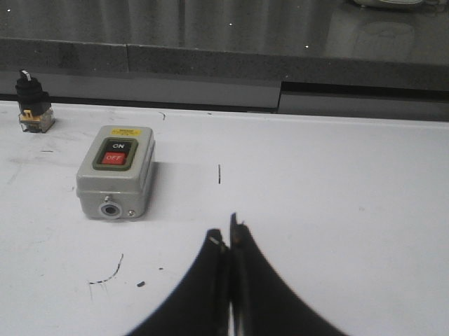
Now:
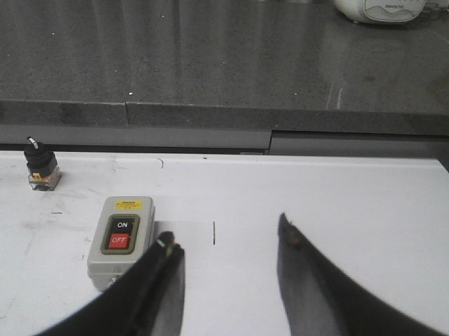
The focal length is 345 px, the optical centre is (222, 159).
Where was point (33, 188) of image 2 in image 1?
[23, 130]
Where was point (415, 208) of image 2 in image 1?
[438, 161]
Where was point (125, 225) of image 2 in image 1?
[122, 146]
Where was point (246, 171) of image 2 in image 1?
[253, 126]
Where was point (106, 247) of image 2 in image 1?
[100, 162]
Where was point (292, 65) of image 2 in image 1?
[302, 29]
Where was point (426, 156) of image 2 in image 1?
[444, 119]
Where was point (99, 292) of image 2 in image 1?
[89, 220]
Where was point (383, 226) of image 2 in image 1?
[404, 174]
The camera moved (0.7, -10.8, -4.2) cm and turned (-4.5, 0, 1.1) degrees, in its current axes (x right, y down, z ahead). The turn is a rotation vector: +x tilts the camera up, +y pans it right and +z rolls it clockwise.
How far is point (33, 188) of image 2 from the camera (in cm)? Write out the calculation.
Same point in image 1: (23, 130)
Lens distortion: small
With the camera's turn undone = (23, 130) rotated by (4.5, 0, -1.1) degrees = (20, 106)
Shift in y = 106 - 188 = -82 px
Pixels from centre = 106 - 159 = -53 px
Depth = (focal length * move down - pixels from centre * move ahead) / shift = (345 * (-10.8) - (-53) * (-4.2)) / (-82) = (-3726 - 222.6) / (-82) = -3948.6 / (-82) = 48.2 cm
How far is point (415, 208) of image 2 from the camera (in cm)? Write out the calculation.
Same point in image 1: (438, 161)
Lens distortion: small
With the camera's turn undone = (438, 161) rotated by (4.5, 0, -1.1) degrees = (438, 130)
Shift in y = 130 - 208 = -78 px
Pixels from centre = 130 - 159 = -29 px
Depth = (focal length * move down - pixels from centre * move ahead) / shift = (345 * (-10.8) - (-29) * (-4.2)) / (-78) = (-3726 - 121.8) / (-78) = -3847.8 / (-78) = 49.3 cm
